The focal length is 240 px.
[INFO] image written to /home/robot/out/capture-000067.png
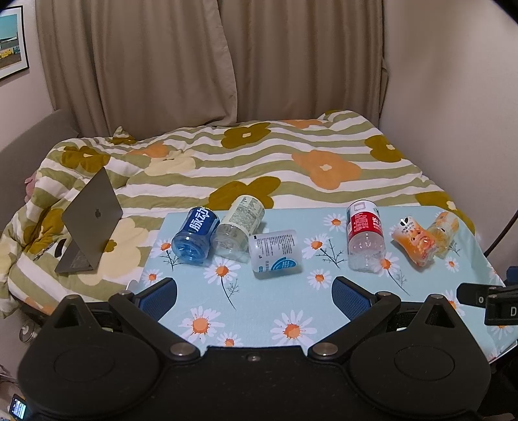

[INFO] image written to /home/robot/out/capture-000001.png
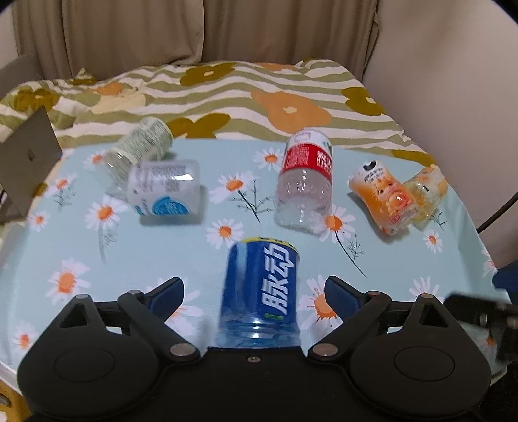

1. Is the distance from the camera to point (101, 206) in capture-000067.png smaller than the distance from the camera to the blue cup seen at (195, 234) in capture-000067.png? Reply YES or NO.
NO.
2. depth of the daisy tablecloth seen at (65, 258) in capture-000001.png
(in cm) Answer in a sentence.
From where the picture was taken, the daisy tablecloth seen at (65, 258) in capture-000001.png is about 22.4 cm away.
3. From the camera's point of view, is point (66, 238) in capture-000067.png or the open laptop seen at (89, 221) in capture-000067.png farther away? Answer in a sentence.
From the camera's viewpoint, the farther of the open laptop seen at (89, 221) in capture-000067.png and point (66, 238) in capture-000067.png is point (66, 238) in capture-000067.png.
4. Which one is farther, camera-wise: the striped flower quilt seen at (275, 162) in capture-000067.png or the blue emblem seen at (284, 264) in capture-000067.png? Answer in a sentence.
Of the striped flower quilt seen at (275, 162) in capture-000067.png and the blue emblem seen at (284, 264) in capture-000067.png, the one with the larger depth is the striped flower quilt.
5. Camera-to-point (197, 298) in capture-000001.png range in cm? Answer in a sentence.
Measured from the camera, point (197, 298) in capture-000001.png is 21.8 cm away.
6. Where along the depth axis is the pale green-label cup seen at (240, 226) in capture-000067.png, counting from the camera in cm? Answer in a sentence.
The z-distance from the camera to the pale green-label cup seen at (240, 226) in capture-000067.png is 39.0 cm.
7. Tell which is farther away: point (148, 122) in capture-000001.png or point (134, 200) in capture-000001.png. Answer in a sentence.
Given point (148, 122) in capture-000001.png and point (134, 200) in capture-000001.png, the farther one from the lens is point (148, 122) in capture-000001.png.
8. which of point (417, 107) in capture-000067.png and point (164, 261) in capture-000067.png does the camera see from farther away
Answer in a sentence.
Out of point (417, 107) in capture-000067.png and point (164, 261) in capture-000067.png, the one further from the camera is point (417, 107) in capture-000067.png.
